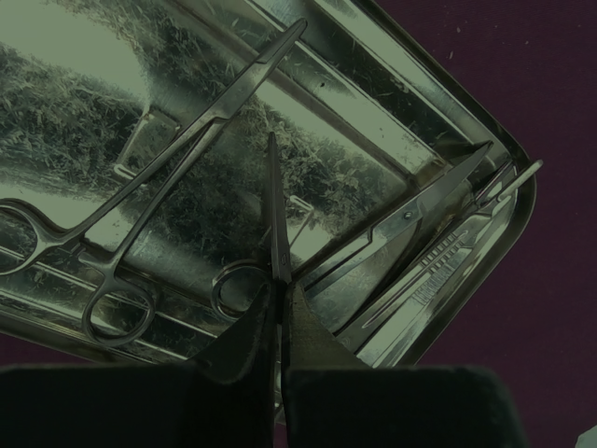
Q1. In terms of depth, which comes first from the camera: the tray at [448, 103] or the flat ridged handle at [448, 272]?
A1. tray

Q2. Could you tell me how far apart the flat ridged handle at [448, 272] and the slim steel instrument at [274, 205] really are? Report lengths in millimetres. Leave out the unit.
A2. 90

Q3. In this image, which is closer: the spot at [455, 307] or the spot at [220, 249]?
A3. spot at [220, 249]

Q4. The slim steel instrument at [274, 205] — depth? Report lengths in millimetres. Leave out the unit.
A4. 143

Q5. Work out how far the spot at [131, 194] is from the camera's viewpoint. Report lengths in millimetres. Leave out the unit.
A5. 132

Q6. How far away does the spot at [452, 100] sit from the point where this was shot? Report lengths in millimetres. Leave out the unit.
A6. 146

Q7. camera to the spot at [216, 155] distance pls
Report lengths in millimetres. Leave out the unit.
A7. 134

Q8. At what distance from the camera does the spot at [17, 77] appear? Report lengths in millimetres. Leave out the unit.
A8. 113

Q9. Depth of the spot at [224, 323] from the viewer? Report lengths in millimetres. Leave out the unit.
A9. 158

